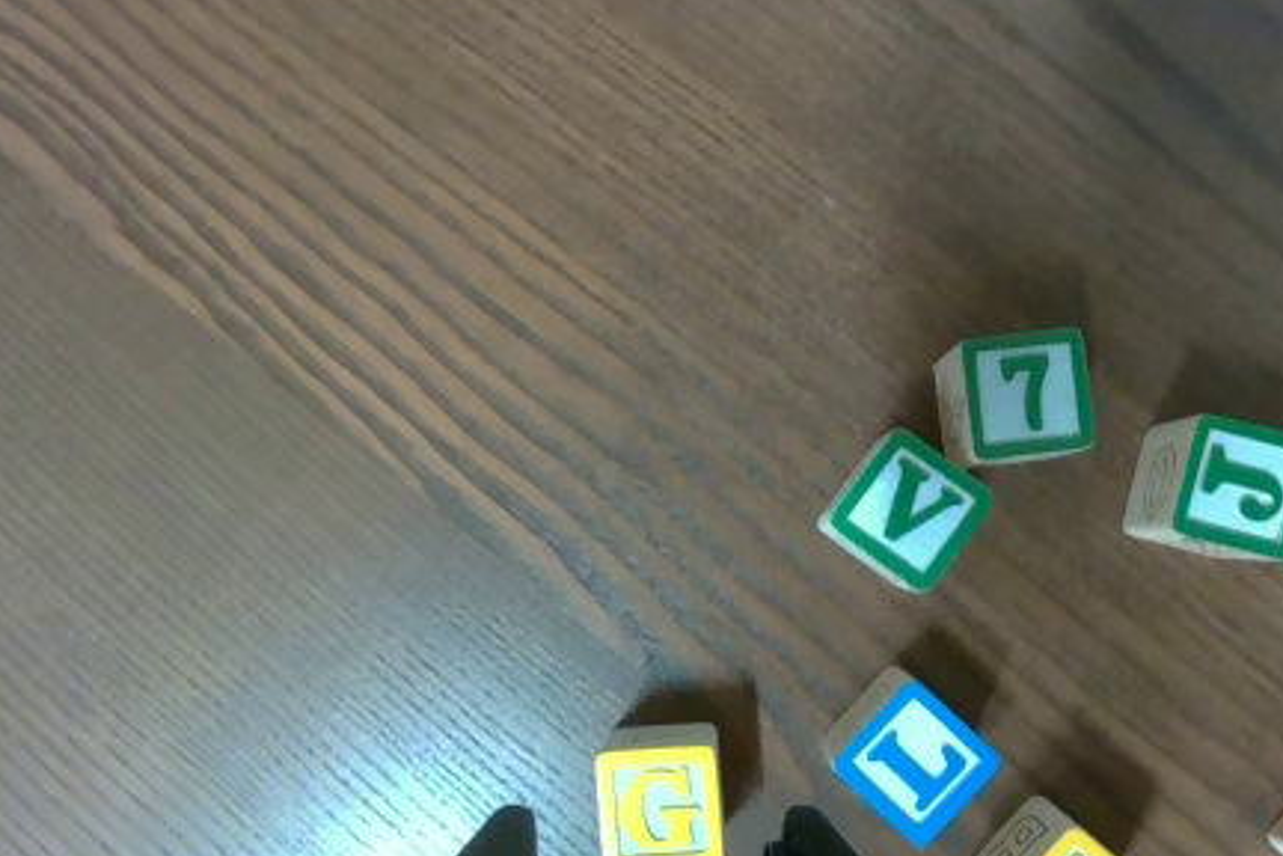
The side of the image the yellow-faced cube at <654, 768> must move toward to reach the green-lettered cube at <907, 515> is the right.
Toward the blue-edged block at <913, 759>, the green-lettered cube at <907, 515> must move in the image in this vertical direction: down.
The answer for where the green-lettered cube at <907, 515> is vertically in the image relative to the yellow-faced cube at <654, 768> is up.
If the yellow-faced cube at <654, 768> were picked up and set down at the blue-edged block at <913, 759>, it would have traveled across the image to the right.
